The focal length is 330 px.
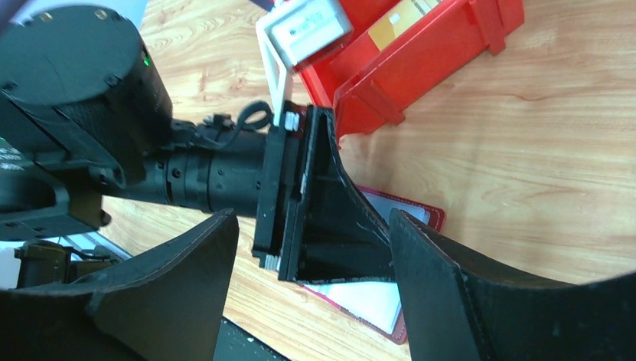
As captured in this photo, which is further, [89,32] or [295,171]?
[295,171]

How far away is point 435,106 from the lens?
27.0cm

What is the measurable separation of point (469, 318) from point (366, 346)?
0.692 ft

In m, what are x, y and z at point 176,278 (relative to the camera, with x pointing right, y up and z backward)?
(-0.037, -0.026, -0.085)

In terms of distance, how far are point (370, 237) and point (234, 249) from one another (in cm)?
8.7

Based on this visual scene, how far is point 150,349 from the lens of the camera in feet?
0.237

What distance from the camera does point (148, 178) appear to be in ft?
0.615

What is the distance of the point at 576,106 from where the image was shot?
0.213 meters

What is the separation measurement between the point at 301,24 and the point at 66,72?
0.110 meters

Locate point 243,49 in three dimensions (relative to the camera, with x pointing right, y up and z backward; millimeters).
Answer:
(-103, 181, -449)

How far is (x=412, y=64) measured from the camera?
0.754ft

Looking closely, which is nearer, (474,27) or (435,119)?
(474,27)

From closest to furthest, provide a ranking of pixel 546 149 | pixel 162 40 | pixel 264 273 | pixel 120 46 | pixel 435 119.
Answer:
pixel 120 46
pixel 546 149
pixel 435 119
pixel 264 273
pixel 162 40

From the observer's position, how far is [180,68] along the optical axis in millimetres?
546

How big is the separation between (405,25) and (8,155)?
11.79 inches

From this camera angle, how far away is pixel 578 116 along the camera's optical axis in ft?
0.693

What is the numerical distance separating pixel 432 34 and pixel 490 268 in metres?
0.176

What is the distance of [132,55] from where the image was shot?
0.428 feet

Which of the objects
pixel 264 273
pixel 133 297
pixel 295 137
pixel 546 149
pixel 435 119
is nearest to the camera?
pixel 133 297

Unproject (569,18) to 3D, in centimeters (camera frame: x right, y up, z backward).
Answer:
(17.4, 11.2, -22.7)

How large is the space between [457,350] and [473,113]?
21.3cm

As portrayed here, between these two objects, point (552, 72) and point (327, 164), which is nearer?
point (327, 164)

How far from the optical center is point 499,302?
0.199 feet
